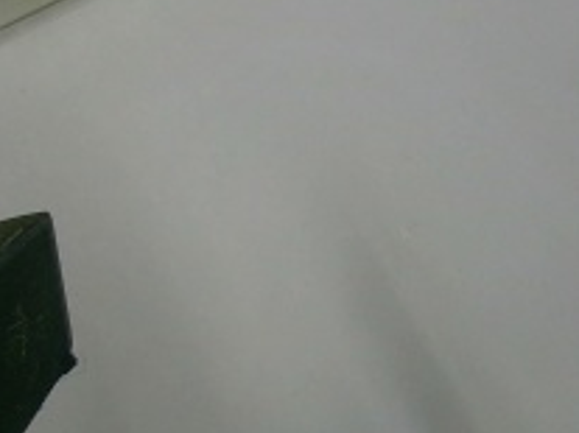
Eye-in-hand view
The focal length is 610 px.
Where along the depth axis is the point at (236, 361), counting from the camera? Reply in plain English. From the lens, the point at (236, 361) is about 18.4 centimeters away.
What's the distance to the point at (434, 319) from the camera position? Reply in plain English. From the viewpoint of this photo, the point at (434, 319) is 18.3 centimeters away.
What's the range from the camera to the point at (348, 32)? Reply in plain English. The point at (348, 32) sits 22.8 centimeters from the camera.
